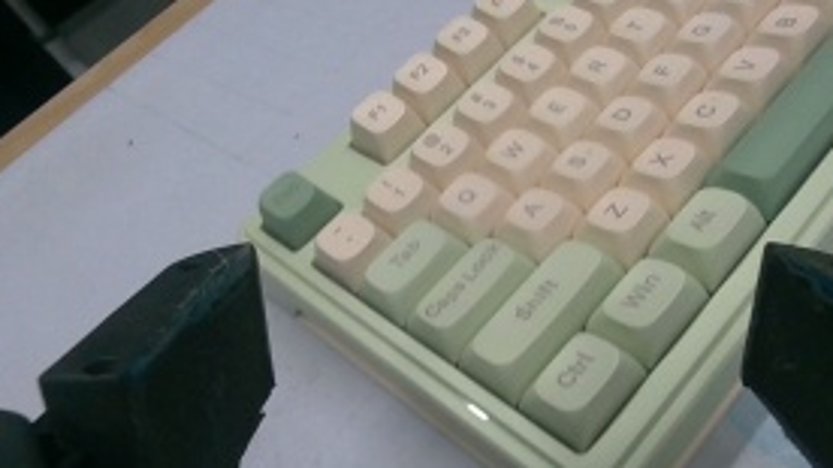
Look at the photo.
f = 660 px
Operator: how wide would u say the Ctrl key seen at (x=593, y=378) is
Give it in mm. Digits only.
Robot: 16
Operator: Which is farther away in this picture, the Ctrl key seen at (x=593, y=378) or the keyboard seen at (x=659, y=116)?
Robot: keyboard
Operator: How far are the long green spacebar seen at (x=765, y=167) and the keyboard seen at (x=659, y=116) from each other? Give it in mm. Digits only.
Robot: 34
